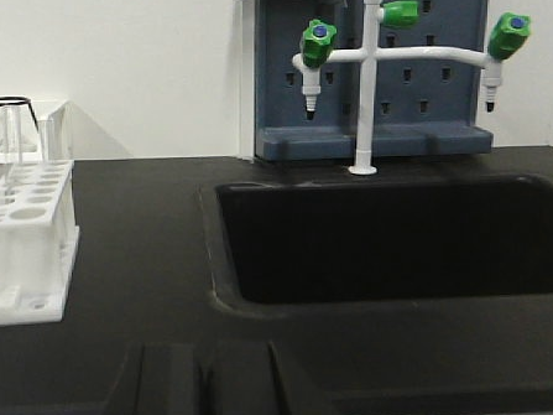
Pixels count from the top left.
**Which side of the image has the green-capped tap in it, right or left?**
Right

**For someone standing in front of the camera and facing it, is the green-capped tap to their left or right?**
Left

